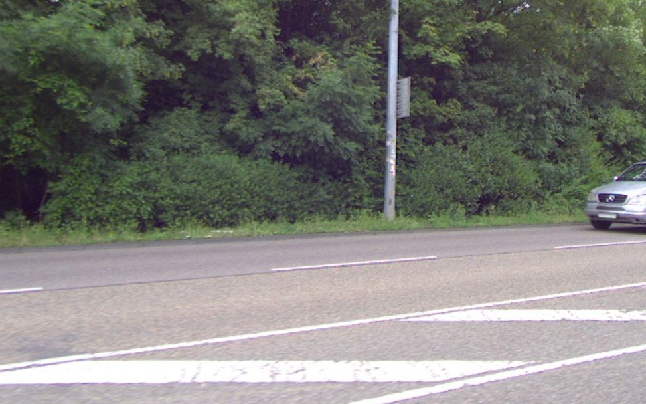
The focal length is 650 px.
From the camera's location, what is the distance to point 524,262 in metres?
9.59

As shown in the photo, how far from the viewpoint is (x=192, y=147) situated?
16.7 m

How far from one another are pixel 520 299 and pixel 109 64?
25.5 ft

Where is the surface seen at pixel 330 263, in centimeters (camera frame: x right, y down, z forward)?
(11, 85, 949)

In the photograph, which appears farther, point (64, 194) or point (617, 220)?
point (617, 220)

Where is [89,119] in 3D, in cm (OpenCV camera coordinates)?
(-403, -137, 1128)

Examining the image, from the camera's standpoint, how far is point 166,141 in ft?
44.1

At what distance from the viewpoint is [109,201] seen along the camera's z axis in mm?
12383

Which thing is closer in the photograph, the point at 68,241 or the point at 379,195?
the point at 68,241

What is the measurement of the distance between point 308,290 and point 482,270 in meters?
2.62

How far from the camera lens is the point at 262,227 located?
13268mm

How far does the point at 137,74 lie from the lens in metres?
14.1

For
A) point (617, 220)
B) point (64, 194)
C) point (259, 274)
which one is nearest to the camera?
point (259, 274)

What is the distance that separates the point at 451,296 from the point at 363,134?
8197mm

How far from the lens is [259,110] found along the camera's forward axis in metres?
15.2

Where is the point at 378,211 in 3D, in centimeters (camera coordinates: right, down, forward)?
(128, 21, 1520)

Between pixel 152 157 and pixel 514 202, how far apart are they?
10371mm

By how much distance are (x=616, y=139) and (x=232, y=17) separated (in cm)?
1699

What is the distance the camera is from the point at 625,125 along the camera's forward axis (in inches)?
887

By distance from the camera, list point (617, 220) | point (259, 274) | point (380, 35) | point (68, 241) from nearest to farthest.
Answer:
1. point (259, 274)
2. point (68, 241)
3. point (617, 220)
4. point (380, 35)

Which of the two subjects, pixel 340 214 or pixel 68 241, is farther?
pixel 340 214

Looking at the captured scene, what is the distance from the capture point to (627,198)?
1621 centimetres

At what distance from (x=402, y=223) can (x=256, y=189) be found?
338 cm
